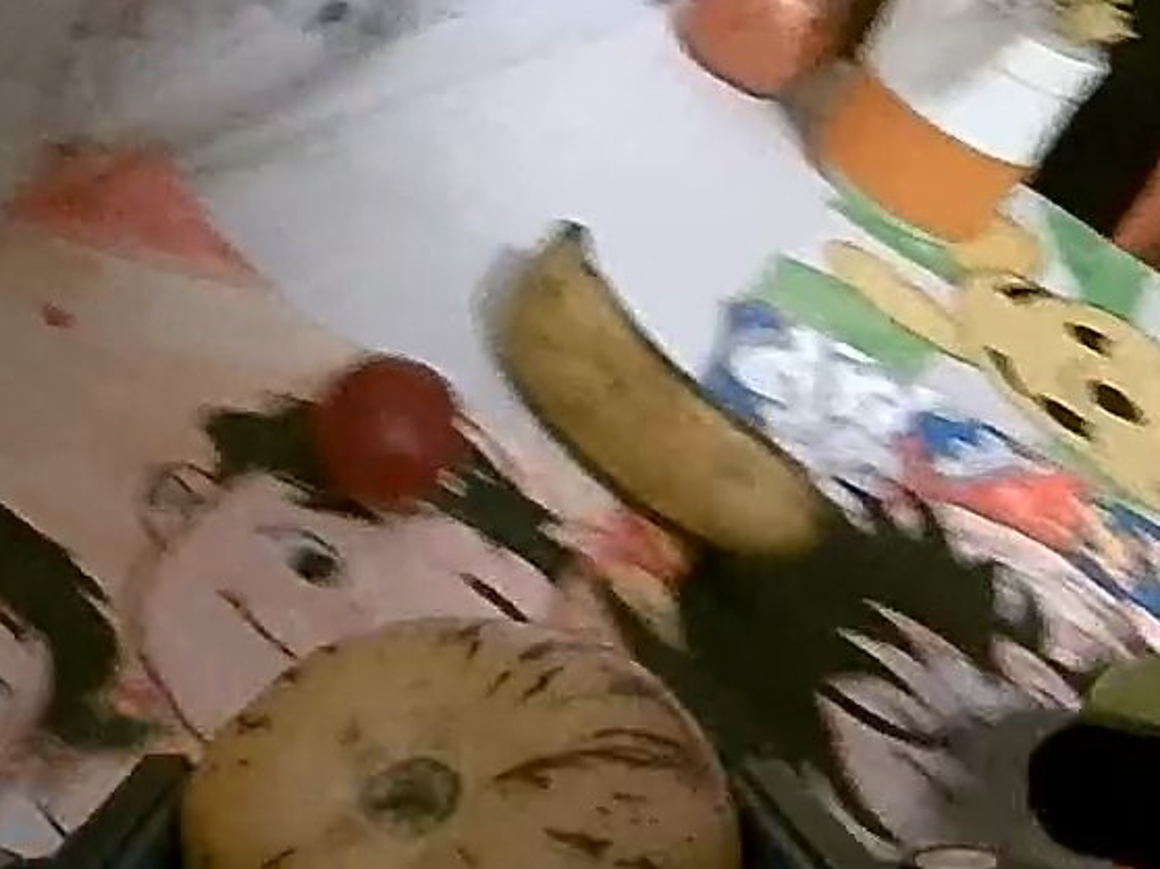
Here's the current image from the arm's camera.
Q1. If a function returns true when its first argument is farther from the camera, does `check(the reddish round fruit at (383,429), the small tan round fruit at (464,843))` return true?
A1. yes

Q2. In a left-to-right mirrored copy of this picture, which half holds the reddish round fruit at (383,429): left or right?
A2. right

Q3. Would the reddish round fruit at (383,429) be cut away before the middle if you cropped the photo bit by bit from its left side?
A3. yes

Q4. If a ripple spread out evenly in all directions from the camera, which object would it pass first, the reddish round fruit at (383,429) or the small tan round fruit at (464,843)?
A4. the small tan round fruit

